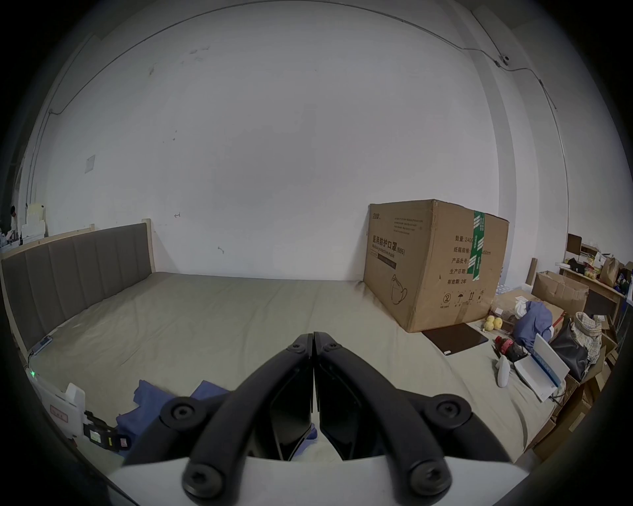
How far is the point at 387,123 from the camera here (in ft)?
3.236

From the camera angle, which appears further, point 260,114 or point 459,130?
point 459,130

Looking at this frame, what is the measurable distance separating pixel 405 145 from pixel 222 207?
4.066 feet

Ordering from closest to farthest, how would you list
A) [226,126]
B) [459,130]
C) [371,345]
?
[371,345]
[226,126]
[459,130]

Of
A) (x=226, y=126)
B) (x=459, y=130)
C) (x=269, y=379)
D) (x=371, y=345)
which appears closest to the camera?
(x=269, y=379)

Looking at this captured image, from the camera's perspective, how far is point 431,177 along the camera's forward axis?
1.089 meters

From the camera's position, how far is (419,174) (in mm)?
1079

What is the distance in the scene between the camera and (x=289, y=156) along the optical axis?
991 millimetres

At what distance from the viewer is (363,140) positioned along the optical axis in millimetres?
1004

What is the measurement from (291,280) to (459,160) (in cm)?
155.8

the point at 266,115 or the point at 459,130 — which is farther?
the point at 459,130

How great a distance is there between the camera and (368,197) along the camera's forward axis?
1.088 metres

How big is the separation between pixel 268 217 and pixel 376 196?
66.9 centimetres

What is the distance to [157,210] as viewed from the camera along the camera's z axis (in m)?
0.956

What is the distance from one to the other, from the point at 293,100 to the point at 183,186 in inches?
34.47

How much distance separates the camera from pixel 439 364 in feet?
1.388

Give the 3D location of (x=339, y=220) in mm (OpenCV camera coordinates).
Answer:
(139, -199, 1101)

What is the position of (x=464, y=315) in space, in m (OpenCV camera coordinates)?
(0.645, 0.269, 0.623)

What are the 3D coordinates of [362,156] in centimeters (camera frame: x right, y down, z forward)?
(28.1, -59.1, 102.9)

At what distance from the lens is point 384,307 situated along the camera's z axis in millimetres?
810

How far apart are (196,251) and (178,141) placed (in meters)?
0.767

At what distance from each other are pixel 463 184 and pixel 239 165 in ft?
5.310
